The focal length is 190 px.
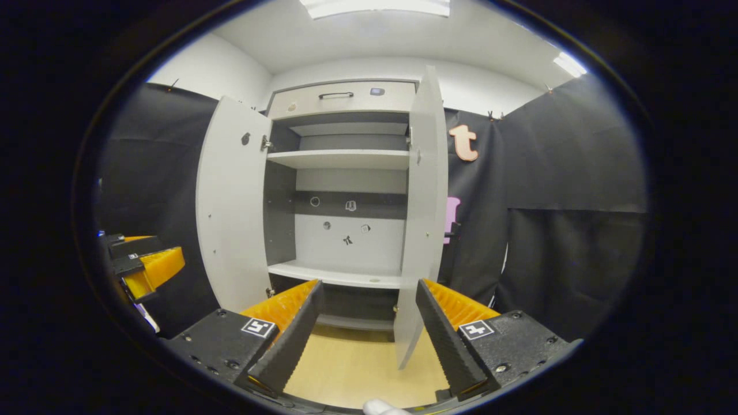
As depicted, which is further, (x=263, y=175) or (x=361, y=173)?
(x=361, y=173)

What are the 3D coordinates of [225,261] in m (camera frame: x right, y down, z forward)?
(-0.150, 0.059, 0.142)

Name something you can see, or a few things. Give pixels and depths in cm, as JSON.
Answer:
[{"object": "dark handle", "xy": [335, 95], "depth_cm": 18.2}]

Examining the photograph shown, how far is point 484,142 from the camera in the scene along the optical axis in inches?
14.10

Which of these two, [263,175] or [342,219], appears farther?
[342,219]

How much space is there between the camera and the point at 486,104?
14.32 inches

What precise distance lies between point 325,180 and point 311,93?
166 millimetres

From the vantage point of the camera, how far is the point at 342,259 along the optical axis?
31.3 cm

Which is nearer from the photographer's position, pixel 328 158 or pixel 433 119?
pixel 433 119

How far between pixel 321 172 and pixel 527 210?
0.440 m

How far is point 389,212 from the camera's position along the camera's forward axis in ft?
0.985

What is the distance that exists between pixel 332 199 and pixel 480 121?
429mm

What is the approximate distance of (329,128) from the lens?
0.244 metres

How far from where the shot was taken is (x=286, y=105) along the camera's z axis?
0.186 metres

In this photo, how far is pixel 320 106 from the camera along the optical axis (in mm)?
184

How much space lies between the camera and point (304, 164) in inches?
10.07

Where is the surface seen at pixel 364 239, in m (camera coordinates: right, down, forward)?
(-0.010, 0.053, 0.307)

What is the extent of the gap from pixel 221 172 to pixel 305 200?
18.2cm
